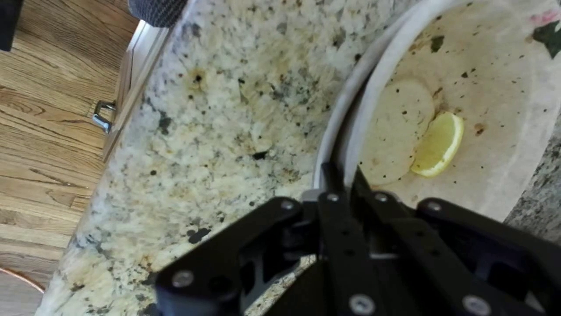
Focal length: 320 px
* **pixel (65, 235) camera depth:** 119.2 centimeters
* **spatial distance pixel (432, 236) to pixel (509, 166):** 20.5 centimeters
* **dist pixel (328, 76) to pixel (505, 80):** 13.0 centimeters
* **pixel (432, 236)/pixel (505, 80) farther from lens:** pixel (505, 80)
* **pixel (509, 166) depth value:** 25.2 centimeters
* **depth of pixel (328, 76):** 22.1 centimeters
